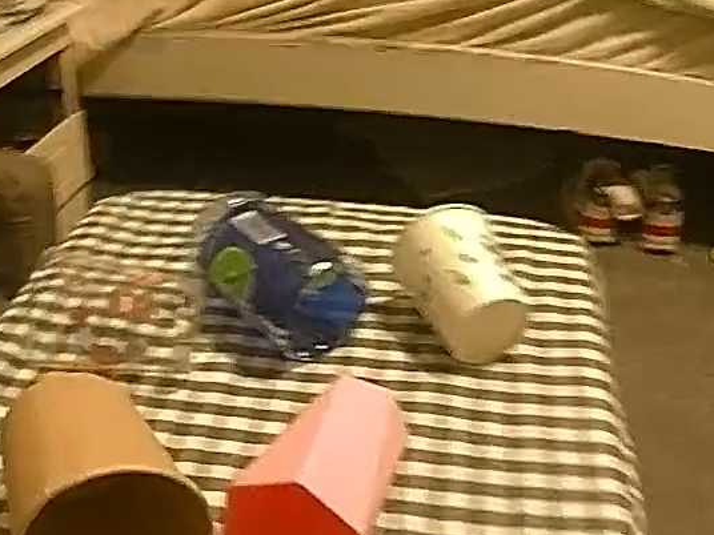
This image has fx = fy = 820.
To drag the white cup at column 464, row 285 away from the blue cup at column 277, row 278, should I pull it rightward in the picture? yes
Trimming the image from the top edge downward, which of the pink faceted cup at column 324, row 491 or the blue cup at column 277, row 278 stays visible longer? the pink faceted cup
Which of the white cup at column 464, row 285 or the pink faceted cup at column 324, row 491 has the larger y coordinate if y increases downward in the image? the pink faceted cup
